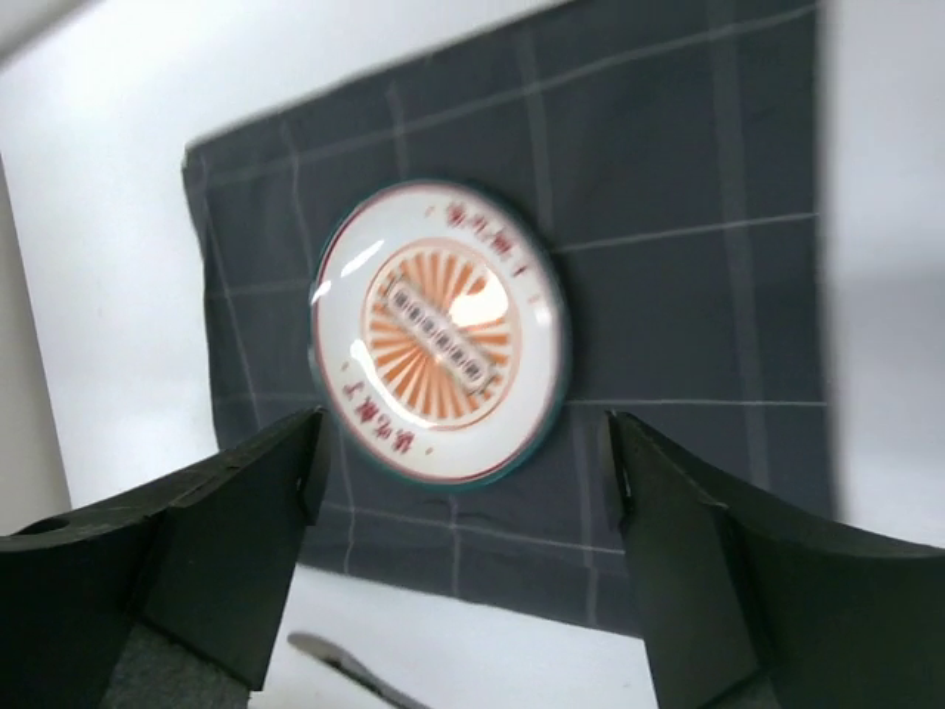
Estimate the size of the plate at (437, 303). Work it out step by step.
Actual span ≈ 19.5 cm
Edge pixels: (438, 180), (438, 485)
Span in pixels = 485 − 180 = 305 px
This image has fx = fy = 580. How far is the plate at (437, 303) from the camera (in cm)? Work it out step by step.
Depth = focal length × actual span ÷ span in pixels = 580 × 19.5 ÷ 305 = 37.1 cm
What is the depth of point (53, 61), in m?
0.584
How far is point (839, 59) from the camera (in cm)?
25.6
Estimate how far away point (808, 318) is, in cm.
27.4
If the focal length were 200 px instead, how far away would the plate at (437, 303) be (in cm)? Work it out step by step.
Depth = focal length × actual span ÷ span in pixels = 200 × 19.5 ÷ 305 = 12.8 cm
